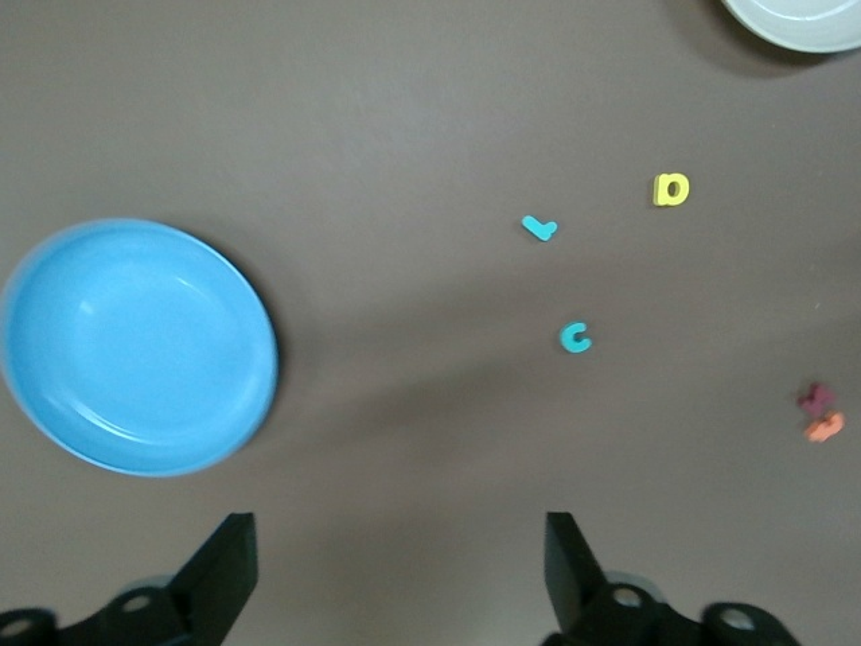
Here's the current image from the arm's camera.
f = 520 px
The blue plate near x=139, y=357: still ahead of the fingertips after they advance 43cm in the direction they face? (yes/no)
No
Q: lateral offset of the blue plate near x=139, y=357 from the end effector's fingertips.
Left by 22.2cm
In the wrist image, what vertical offset does the blue plate near x=139, y=357 have from the end effector's pointing axis?
Up by 1.8cm
